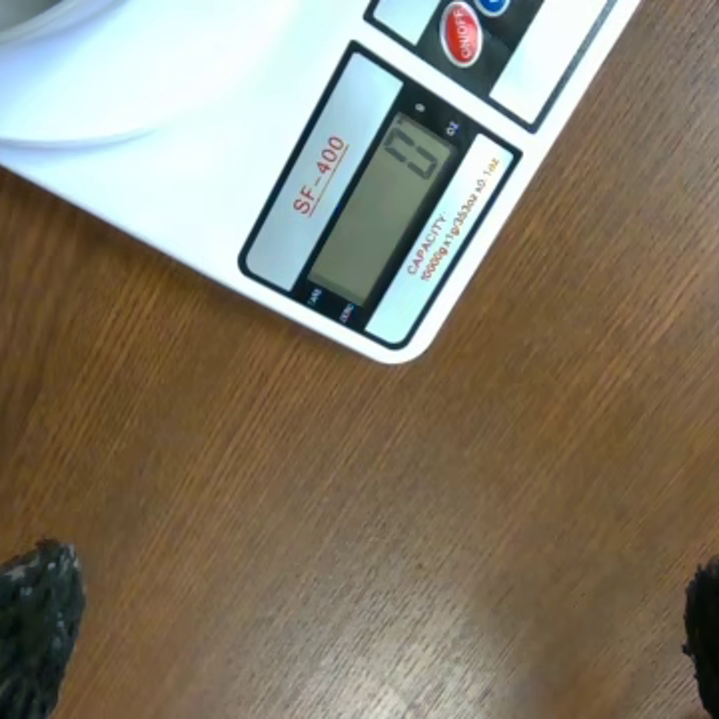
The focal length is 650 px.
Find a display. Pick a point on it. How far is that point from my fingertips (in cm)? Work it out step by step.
Where the fingertips would meet: pixel (390, 590), depth: about 9.5 cm
Display: pixel (406, 166), depth: about 17.9 cm
Forward = object depth - fingertip depth = 17.9 - 9.5 = 8.4 cm
Right of the fingertips: about 0.4 cm
Down from the fingertips: about -8.7 cm
Distance = sqrt(forward^2 + right^2 + down^2) = sqrt(8.4^2 + 0.4^2 + (-8.7)^2) = 12.1 cm
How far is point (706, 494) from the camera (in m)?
0.24
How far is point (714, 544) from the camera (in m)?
0.24
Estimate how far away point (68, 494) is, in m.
0.22
